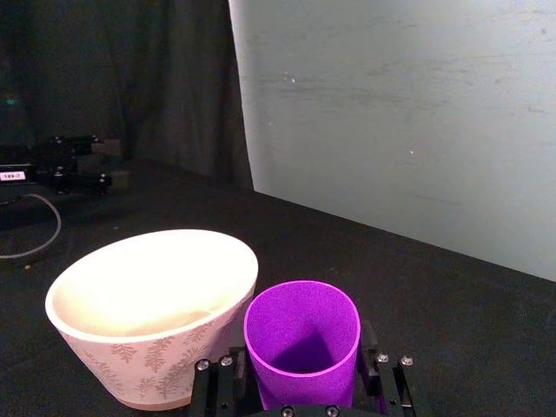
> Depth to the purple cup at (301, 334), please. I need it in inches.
roughly 6.9 inches
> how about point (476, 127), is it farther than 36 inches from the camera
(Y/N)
N
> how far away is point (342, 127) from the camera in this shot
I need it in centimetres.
roughly 78.5 centimetres
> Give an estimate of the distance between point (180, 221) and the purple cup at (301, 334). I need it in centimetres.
roughly 36.5 centimetres
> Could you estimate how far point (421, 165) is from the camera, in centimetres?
roughly 68.5 centimetres
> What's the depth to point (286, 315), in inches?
roughly 6.7 inches
